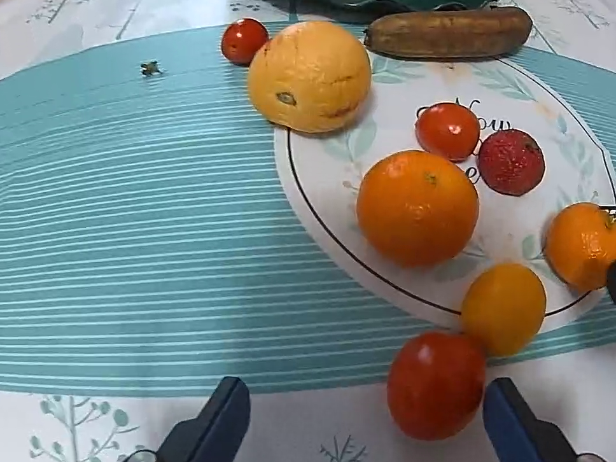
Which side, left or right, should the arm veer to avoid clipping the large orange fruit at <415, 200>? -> left
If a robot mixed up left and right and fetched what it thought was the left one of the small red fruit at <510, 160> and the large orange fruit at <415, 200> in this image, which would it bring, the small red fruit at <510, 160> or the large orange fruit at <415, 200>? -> the small red fruit
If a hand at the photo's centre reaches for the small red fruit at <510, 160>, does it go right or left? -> right
